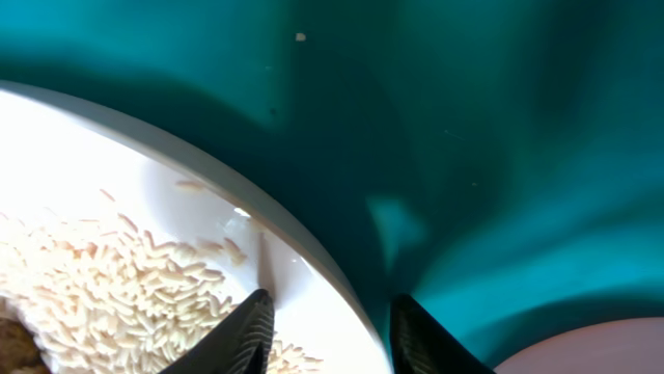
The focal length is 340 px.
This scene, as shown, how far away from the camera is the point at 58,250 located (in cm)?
8.7

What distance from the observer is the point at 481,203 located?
0.272ft

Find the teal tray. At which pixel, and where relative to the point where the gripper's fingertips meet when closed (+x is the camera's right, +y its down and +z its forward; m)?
(498,124), offset (0.037, -0.048, -0.023)

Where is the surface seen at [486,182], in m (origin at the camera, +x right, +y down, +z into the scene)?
(0.036, -0.001, 0.080)

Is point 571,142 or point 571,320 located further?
point 571,320

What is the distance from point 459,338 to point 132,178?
10.5cm

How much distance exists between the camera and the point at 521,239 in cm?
8.8

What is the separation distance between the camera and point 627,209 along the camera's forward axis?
0.269ft

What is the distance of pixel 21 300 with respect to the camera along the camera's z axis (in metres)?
0.092

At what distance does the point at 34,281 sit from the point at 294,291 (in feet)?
0.229

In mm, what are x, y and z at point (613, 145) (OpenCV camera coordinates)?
(62, -9, 74)

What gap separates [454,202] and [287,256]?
4.3 cm

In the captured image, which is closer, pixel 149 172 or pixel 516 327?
pixel 149 172

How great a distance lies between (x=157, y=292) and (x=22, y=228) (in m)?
0.036

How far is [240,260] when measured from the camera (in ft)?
0.283

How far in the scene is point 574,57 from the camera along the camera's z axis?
0.215ft

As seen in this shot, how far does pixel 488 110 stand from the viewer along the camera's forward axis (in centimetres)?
7.1

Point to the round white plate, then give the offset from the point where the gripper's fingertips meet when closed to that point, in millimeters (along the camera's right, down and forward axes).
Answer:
(123,197), offset (-49, -31, -16)
